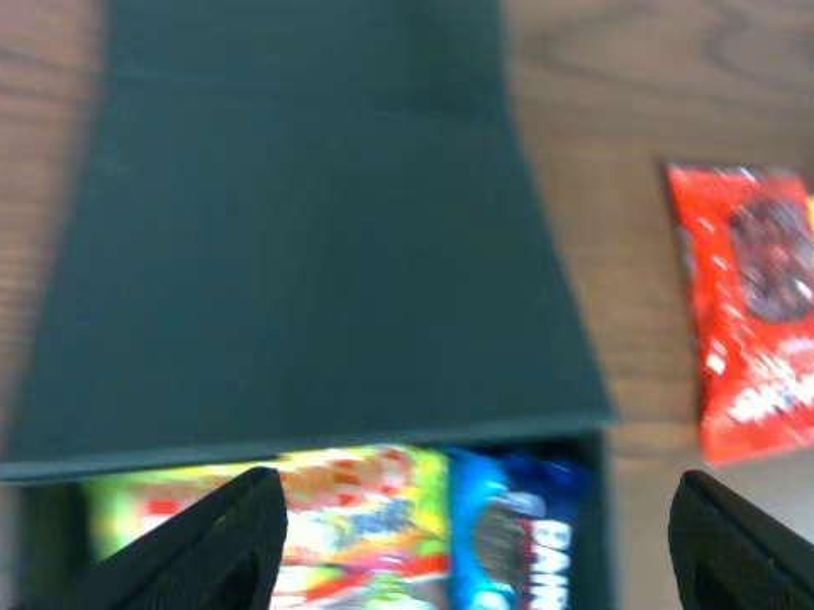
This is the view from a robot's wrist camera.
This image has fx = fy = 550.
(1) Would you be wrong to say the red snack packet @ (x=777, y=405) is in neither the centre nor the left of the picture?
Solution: no
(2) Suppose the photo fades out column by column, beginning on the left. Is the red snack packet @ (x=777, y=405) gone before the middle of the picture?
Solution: no
